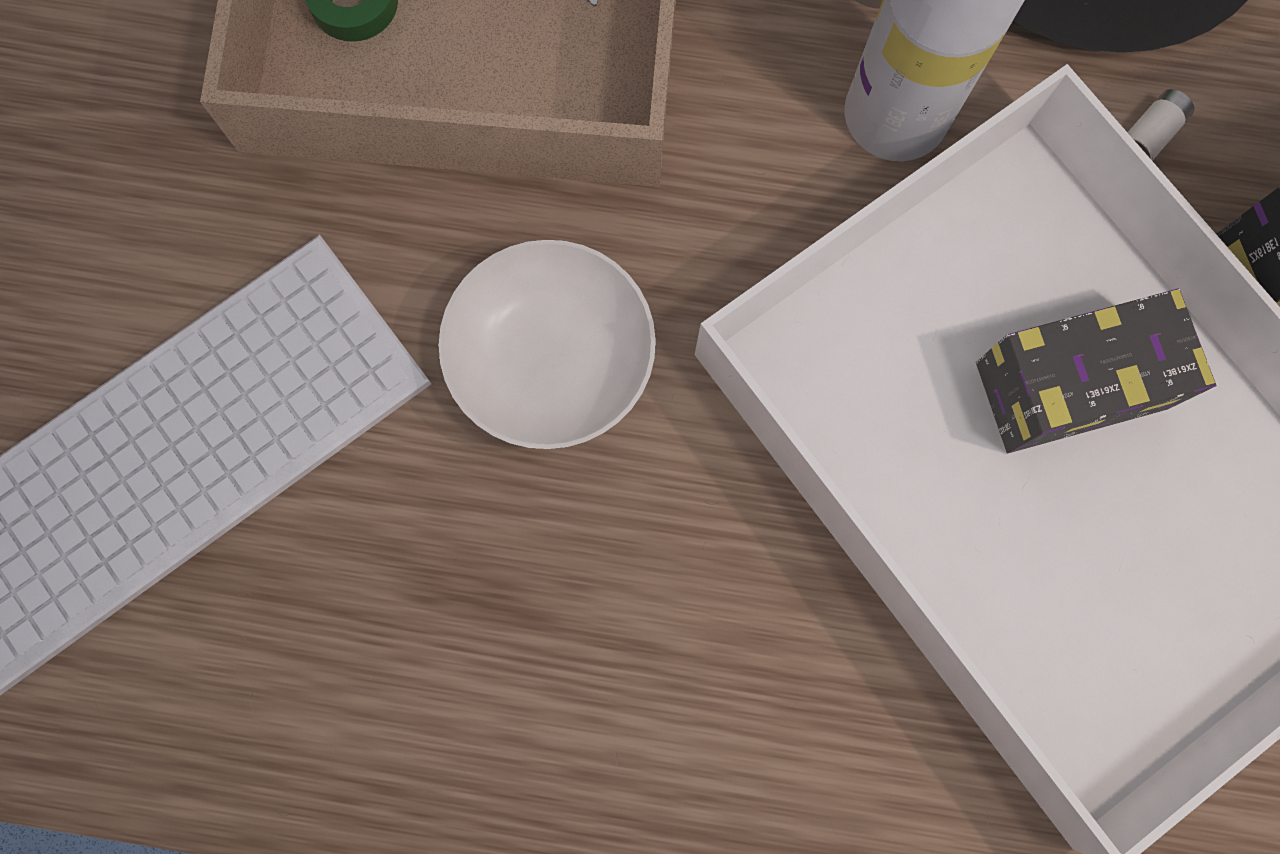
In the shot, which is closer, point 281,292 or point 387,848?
point 387,848

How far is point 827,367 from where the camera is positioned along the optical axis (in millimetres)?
802

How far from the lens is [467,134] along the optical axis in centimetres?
77.3

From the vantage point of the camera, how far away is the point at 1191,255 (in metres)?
0.772

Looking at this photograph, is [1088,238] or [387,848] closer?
[387,848]

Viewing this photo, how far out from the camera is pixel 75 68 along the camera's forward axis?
84.5 cm

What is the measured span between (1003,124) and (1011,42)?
4.50 inches

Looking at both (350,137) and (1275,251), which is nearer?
(1275,251)

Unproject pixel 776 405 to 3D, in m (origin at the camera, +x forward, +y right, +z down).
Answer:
(0.796, 0.092, -0.015)

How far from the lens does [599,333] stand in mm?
804

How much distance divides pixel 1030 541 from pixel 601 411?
0.297m

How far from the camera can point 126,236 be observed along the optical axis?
2.690 feet

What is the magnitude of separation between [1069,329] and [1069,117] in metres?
0.161

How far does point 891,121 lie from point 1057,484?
0.267m

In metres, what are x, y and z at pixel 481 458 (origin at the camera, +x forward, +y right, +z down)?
(0.790, -0.107, 0.021)

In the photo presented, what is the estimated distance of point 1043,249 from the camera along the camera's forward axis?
0.820 meters

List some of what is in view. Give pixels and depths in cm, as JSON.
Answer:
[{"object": "battery", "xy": [1162, 121], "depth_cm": 81.5}, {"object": "bowl", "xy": [547, 344], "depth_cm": 80.2}]

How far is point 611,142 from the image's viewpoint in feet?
2.514
